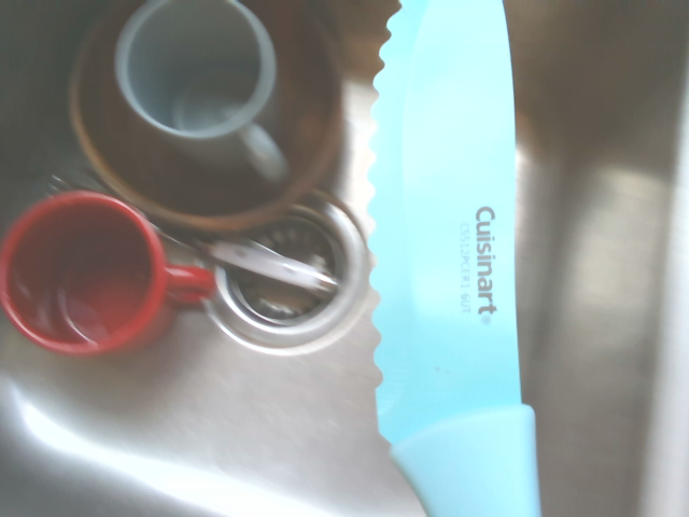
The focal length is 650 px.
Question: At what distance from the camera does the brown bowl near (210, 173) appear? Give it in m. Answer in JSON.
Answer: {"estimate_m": 0.447}

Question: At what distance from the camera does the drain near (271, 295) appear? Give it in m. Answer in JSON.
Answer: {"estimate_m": 0.463}

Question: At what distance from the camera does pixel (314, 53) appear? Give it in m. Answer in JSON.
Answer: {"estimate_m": 0.438}

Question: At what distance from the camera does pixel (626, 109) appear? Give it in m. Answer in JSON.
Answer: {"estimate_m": 0.391}

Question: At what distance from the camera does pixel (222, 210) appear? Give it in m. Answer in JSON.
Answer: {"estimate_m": 0.439}

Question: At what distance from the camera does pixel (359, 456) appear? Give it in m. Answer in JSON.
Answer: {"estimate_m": 0.423}

